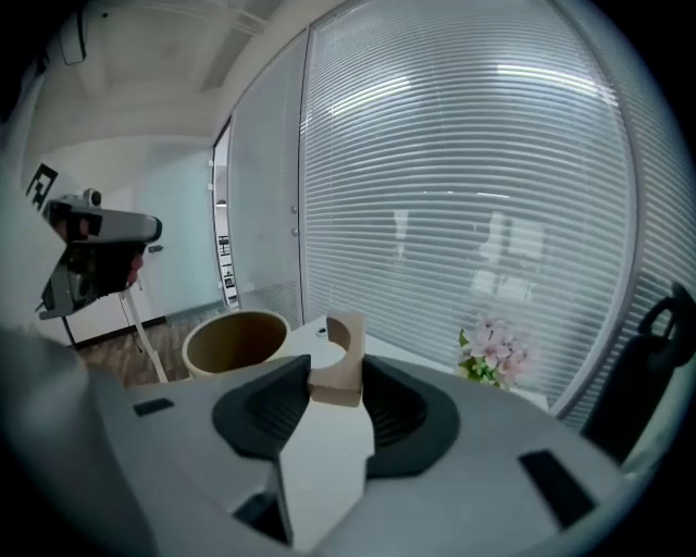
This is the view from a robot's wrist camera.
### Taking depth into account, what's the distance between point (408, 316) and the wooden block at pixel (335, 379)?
0.432 meters

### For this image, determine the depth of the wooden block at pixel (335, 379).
0.094 meters

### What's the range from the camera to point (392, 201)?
0.434 meters

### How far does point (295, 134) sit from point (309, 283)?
0.682 meters

